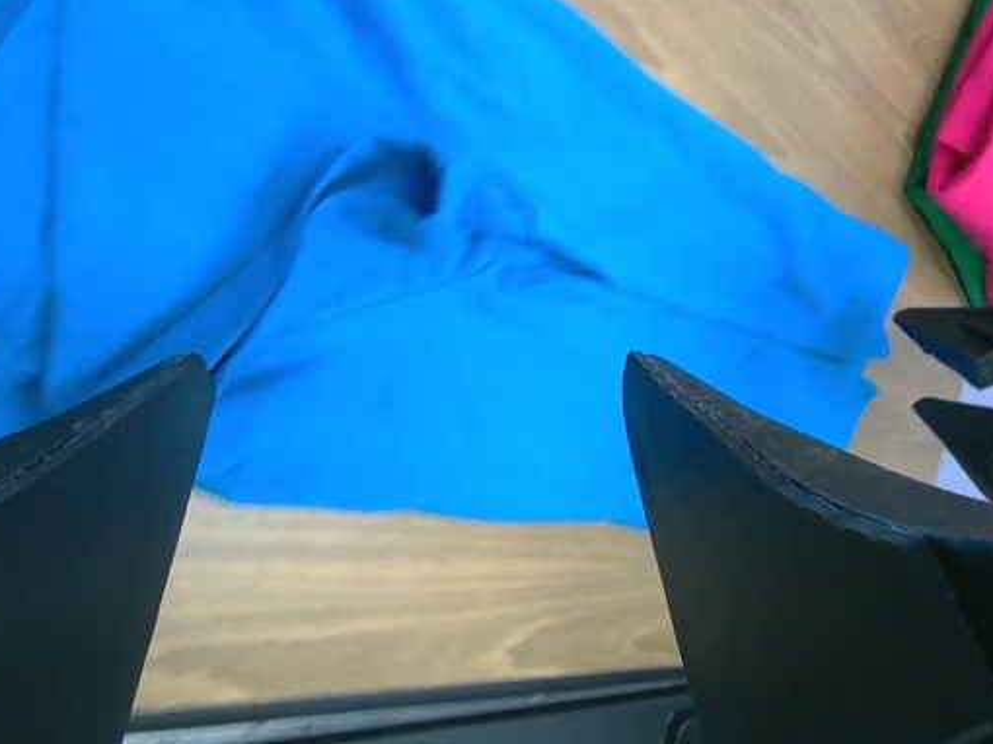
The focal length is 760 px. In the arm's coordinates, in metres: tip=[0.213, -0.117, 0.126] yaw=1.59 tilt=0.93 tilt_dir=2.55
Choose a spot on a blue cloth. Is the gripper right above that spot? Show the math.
Blue cloth: pixel (238, 115)
Where the gripper would land: (199, 290)
Offset right in the image ≈ 0.015 m
Offset up in the image ≈ 0.055 m
Image right, in the arm's axes = (cos(yaw), sin(yaw)) = (cos(1.59), sin(1.59)) = (-0.019, 1.000)
Image up, in the arm's axes = (-sin(yaw), cos(yaw)) = (-1.000, -0.019)
Move = offset right · image right + offset up · image up = 0.015 · (-0.019, 1.000) + 0.055 · (-1.000, -0.019) = (-0.055, 0.014) m
New position = tip + move = (0.213, -0.117) + (-0.055, 0.014) = (0.158, -0.103) m
Length of the move = √((-0.055)² + 0.014²) = 0.057 m
Lined up (within 0.02 m)? 0.057 ≥ 0.02, so no
